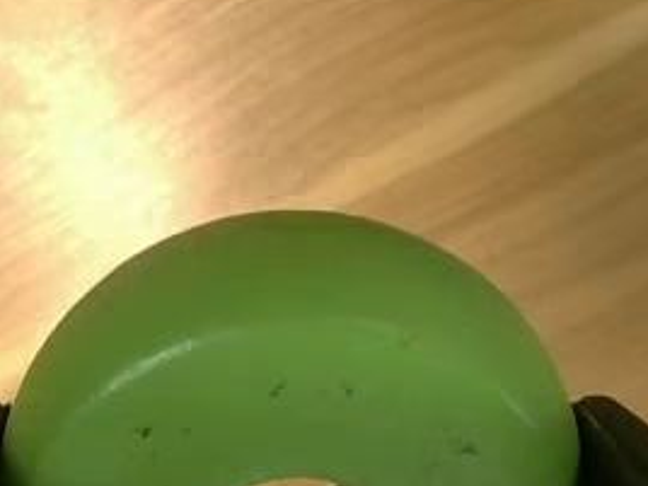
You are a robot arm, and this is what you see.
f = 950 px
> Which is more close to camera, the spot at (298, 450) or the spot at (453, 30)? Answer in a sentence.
Between the spot at (298, 450) and the spot at (453, 30), the one that comes first in depth is the spot at (298, 450).
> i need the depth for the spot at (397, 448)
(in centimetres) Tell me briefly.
The depth of the spot at (397, 448) is 8.0 cm.
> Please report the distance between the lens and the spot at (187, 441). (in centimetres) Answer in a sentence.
The camera is separated from the spot at (187, 441) by 7.8 cm.
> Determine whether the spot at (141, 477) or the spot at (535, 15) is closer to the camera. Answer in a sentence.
When the spot at (141, 477) and the spot at (535, 15) are compared by distance to the camera, the closer is the spot at (141, 477).
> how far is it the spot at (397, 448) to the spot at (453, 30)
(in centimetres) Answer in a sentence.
Measured in 3D, the distance from the spot at (397, 448) to the spot at (453, 30) is 20.6 cm.
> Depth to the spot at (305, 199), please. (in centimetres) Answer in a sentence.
From where the picture was taken, the spot at (305, 199) is about 28.9 cm away.
